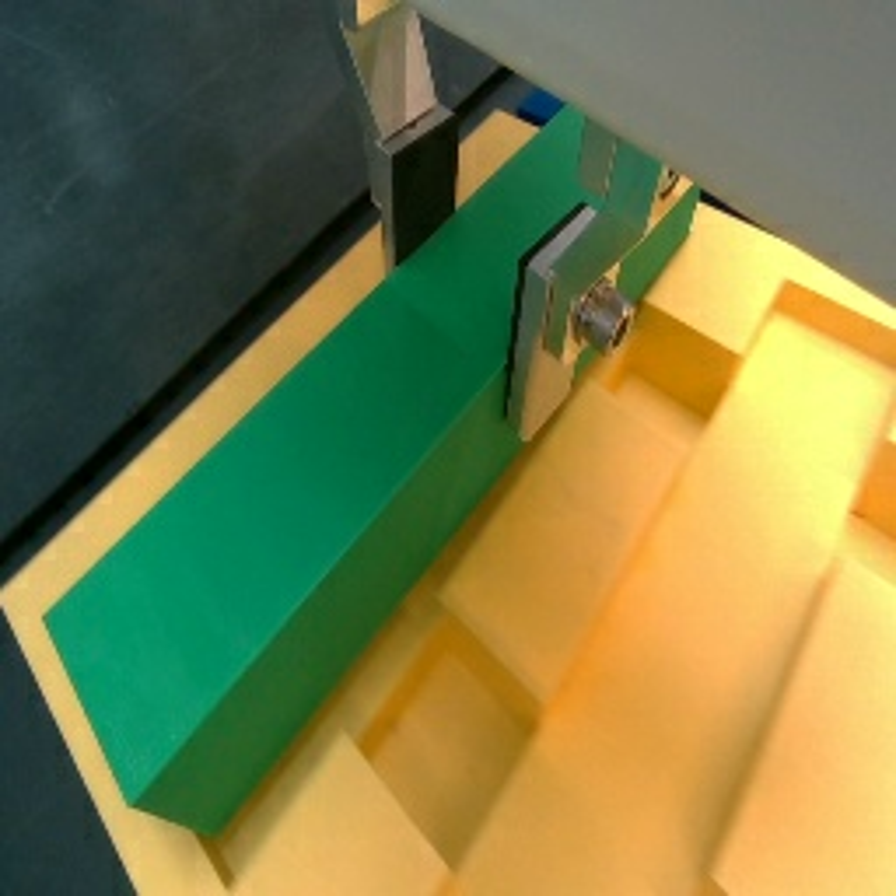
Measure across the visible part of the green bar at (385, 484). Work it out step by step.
Real span: about 5.3 cm
Endpoints: (272, 393), (449, 535)
Apparent span = sqrt((449 - 272)^2 + (535 - 393)^2) = 227 px
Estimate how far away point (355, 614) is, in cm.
12.3
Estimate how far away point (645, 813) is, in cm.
12.2
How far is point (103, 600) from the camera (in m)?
0.103
